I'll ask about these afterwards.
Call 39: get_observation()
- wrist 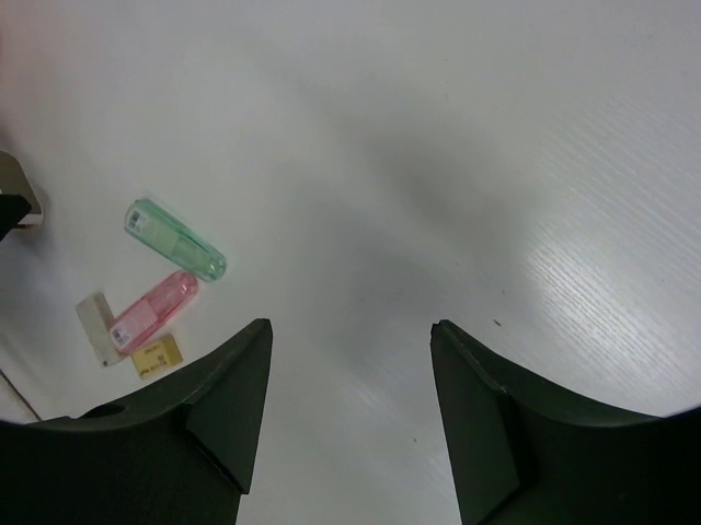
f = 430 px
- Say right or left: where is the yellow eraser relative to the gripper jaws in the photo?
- Left.
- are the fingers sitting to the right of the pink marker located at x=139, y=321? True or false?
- True.
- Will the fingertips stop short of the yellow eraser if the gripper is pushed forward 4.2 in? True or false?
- False.
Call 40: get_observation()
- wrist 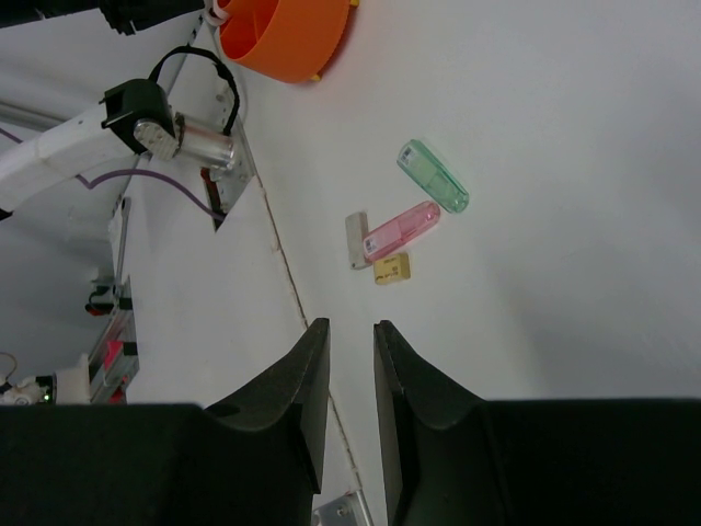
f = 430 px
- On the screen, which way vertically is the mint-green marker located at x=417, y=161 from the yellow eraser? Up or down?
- Up.
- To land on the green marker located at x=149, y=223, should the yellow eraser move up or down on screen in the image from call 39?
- Up.
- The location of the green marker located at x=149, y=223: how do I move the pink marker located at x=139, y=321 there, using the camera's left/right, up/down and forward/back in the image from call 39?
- 0.5 in right; 2.8 in up; 0.4 in back.
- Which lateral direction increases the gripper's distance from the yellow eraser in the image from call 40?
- Left.
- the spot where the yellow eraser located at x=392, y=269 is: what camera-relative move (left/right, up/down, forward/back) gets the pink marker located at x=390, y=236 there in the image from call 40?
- 0.1 in right; 1.2 in down; 0.1 in back.
